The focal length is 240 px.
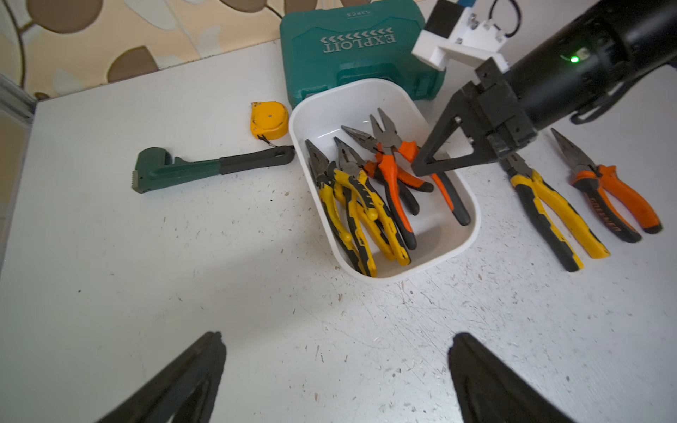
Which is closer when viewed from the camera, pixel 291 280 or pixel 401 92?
pixel 291 280

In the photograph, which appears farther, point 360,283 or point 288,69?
point 288,69

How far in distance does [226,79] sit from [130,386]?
17.15 inches

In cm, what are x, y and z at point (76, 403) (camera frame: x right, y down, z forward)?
(-27.3, 19.0, 24.6)

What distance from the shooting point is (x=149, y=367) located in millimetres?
257

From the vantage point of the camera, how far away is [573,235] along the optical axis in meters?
0.298

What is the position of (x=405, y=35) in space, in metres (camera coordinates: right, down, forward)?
(0.108, -0.262, 0.378)

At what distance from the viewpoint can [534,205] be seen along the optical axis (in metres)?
0.302

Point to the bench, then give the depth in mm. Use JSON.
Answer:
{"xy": [182, 274], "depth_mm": 294}

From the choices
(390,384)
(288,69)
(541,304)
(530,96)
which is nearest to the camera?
(530,96)

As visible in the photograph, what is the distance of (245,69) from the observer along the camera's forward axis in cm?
43.5

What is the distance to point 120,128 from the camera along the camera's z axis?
0.389 m

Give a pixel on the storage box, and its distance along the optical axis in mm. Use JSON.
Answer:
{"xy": [433, 238], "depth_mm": 301}

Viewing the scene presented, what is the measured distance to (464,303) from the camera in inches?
10.75

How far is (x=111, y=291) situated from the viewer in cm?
28.9

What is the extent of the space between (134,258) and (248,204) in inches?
6.12

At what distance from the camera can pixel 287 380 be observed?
0.249 meters

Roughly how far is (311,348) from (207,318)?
126mm

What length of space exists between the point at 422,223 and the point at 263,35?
1.536 ft
